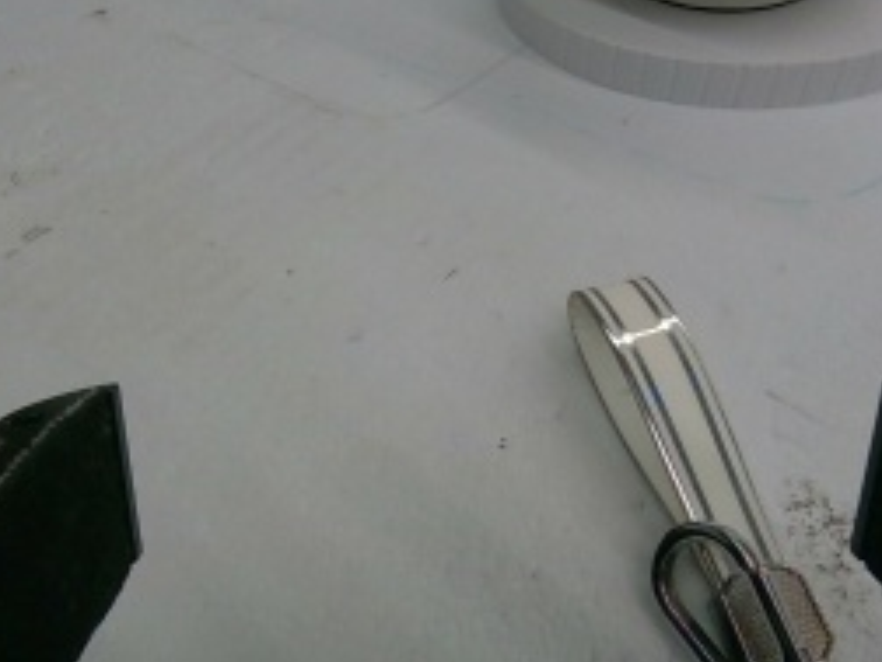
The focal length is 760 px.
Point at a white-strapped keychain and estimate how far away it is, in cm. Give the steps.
Position in the image: (694, 488)
Opposite edges: (655, 588), (769, 533)
Apparent size = sqrt((769 - 655)**2 + (588 - 533)**2) = 127 px
Physical size ~ 2.5 cm
Depth = focal length * physical size / apparent size = 760 * 2.5 / 127 = 15.0 cm
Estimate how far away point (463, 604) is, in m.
0.146
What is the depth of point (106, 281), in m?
0.212
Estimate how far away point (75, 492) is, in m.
0.081
